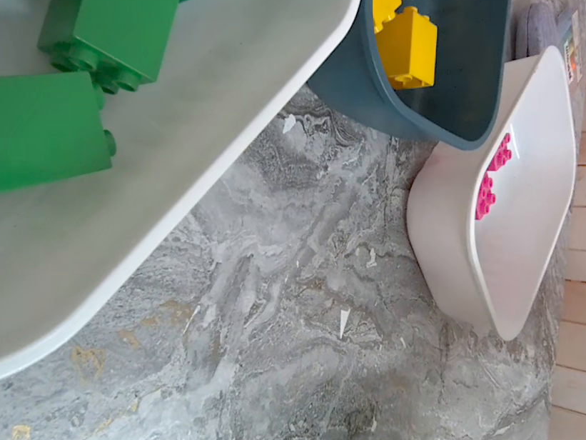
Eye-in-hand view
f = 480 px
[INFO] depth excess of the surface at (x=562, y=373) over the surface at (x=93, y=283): 23.8 inches
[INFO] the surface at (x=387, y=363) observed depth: 14.6 inches
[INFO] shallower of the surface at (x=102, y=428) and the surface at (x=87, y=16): the surface at (x=87, y=16)
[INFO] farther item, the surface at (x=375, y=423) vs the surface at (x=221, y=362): the surface at (x=375, y=423)
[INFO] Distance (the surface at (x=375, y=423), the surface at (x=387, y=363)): 1.7 inches
